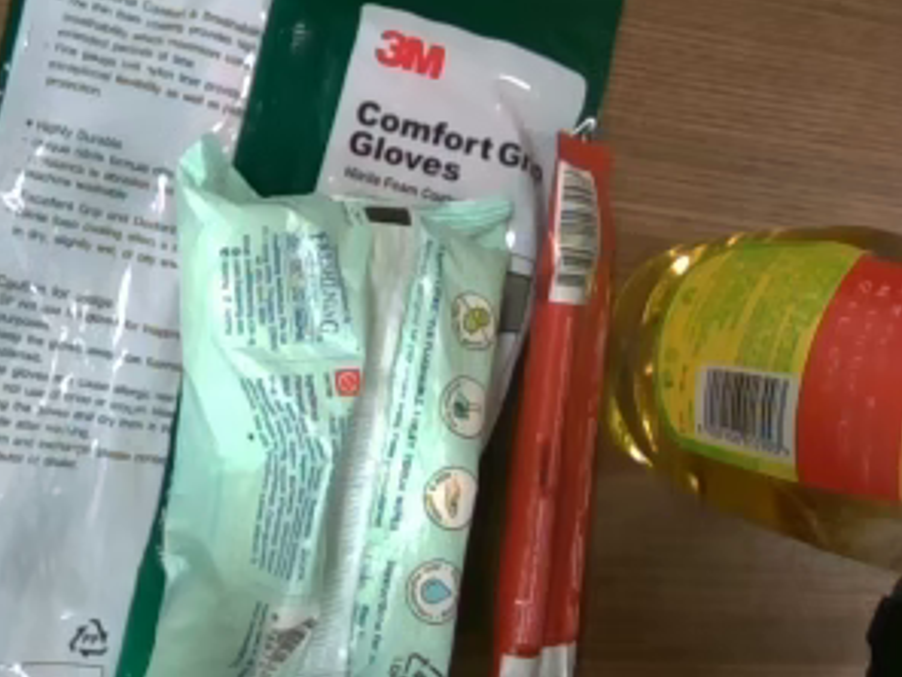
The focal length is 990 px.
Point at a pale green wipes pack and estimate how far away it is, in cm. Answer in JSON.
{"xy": [342, 288], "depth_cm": 19.5}
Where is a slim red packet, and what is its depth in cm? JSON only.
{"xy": [546, 529], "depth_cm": 23.1}
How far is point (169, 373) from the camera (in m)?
0.22
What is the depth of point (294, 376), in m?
0.19
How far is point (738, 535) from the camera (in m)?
0.27
